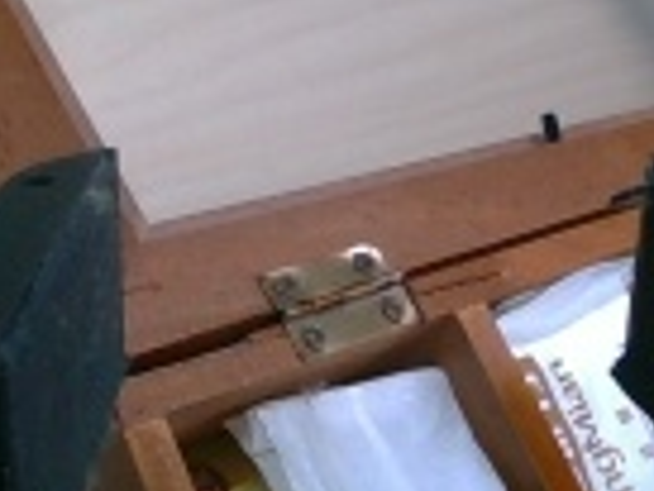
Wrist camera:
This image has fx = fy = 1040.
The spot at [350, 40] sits 267 mm from the camera.
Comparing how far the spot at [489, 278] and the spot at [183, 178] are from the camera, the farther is the spot at [183, 178].
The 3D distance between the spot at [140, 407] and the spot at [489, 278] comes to 70 mm.
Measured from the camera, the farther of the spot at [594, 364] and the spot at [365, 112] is the spot at [365, 112].
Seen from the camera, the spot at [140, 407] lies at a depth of 140 mm.
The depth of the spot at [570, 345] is 204 mm.
